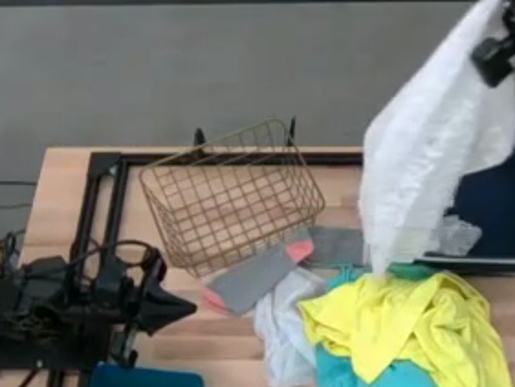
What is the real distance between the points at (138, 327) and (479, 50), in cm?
58.2
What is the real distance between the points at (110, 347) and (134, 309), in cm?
6.8
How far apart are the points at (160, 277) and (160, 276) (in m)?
0.004
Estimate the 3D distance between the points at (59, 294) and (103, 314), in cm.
7.1
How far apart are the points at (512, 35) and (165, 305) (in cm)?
58.5
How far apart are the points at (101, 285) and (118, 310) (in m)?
0.05
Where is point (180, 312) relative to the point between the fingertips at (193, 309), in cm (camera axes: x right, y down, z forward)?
-1.7, 0.5, -0.6
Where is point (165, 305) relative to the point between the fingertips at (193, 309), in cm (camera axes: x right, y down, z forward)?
-4.3, -0.4, 1.0
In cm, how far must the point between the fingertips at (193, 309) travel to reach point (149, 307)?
6.1
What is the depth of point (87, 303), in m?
0.84
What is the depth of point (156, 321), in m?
0.85
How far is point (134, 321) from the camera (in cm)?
82.1
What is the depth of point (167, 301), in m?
0.84
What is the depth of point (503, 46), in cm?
63.7
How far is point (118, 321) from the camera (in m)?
0.84
